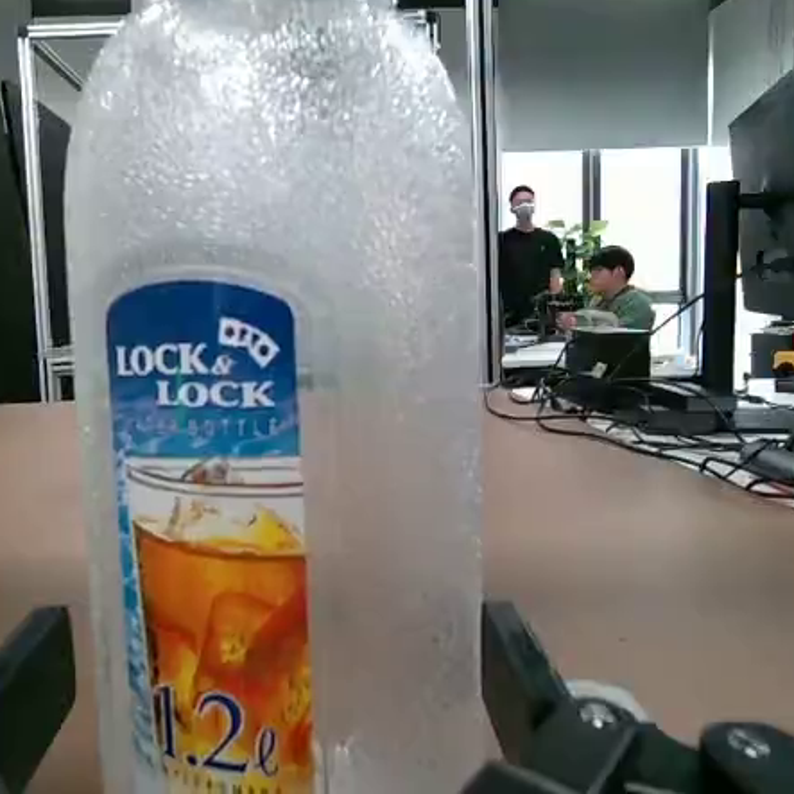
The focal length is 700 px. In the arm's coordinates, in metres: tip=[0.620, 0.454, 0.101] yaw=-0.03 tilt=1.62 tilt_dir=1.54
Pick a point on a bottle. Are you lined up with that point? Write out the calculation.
Bottle: pixel (273, 224)
Where the gripper would land, going straight down: below the image
Error right in the image ≈ 0.002 m
Error up in the image ≈ -0.033 m, ignoring height (the point only appears above the landing spot because of the viewpoint)
Image right, in the arm's axes = (cos(yaw), sin(yaw)) = (cos(-0.03), sin(-0.03)) = (1.000, -0.030)
Image up, in the arm's axes = (-sin(yaw), cos(yaw)) = (0.030, 1.000)
Move = error right × image right + error up × image up = 0.002 × (1.000, -0.030) + (-0.033) × (0.030, 1.000) = (0.001, -0.033) m
New position = tip + move = (0.620, 0.454) + (0.001, -0.033) = (0.621, 0.421) m
Distance to move = √(0.001² + (-0.033)²) = 0.033 m
Lined up (within 0.02 m)? 0.033 ≥ 0.02, so no
